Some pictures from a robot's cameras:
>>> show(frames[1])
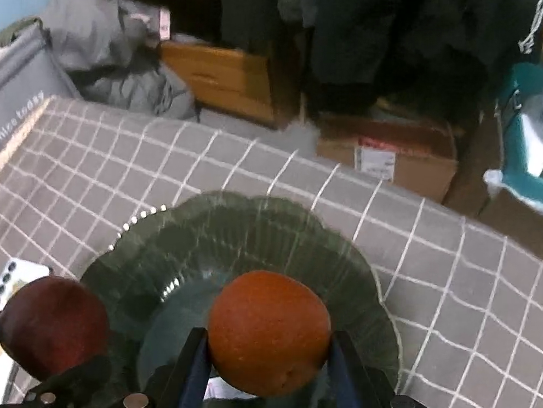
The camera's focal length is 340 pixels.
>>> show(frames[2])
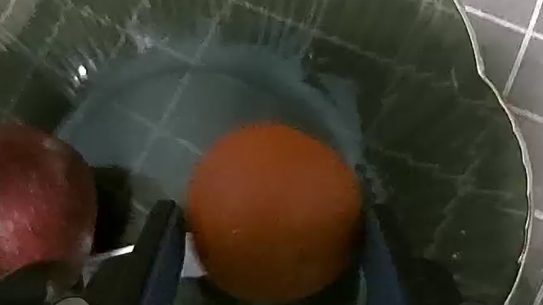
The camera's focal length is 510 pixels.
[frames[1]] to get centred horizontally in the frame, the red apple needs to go right.
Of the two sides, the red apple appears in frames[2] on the left.
